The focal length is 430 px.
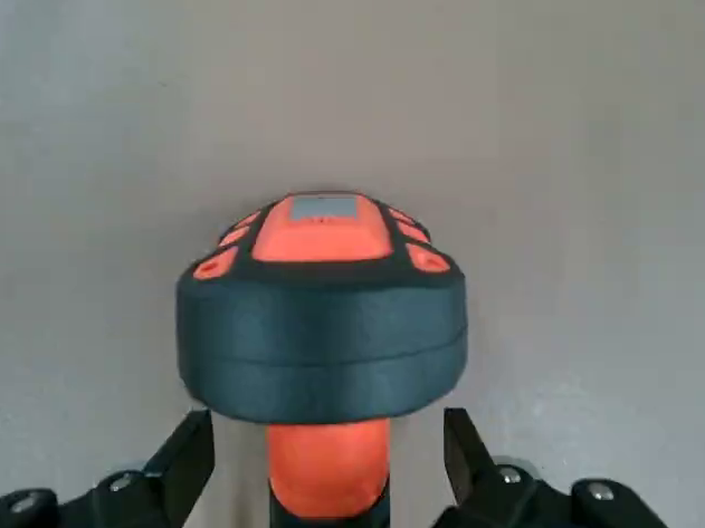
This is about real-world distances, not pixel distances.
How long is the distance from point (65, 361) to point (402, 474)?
134mm

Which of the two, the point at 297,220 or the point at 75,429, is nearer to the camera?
the point at 297,220

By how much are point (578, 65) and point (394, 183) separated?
0.298 feet

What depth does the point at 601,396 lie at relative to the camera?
0.17 metres

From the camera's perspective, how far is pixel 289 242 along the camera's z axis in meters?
0.10

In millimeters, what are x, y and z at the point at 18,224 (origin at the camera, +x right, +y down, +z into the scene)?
(-127, -15, 164)

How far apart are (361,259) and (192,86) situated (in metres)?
0.12

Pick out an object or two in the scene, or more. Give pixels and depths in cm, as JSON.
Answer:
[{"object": "barcode scanner", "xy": [322, 319], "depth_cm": 8.4}]

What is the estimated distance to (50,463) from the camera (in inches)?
6.25

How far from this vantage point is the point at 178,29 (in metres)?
0.17

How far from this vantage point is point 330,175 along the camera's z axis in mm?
169

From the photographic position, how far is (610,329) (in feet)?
0.56

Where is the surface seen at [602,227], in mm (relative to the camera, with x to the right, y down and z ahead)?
(100, -15, 172)

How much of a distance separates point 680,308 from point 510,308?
0.229 feet

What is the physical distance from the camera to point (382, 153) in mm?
170

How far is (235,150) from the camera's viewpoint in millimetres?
168

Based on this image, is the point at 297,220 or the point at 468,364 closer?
the point at 297,220
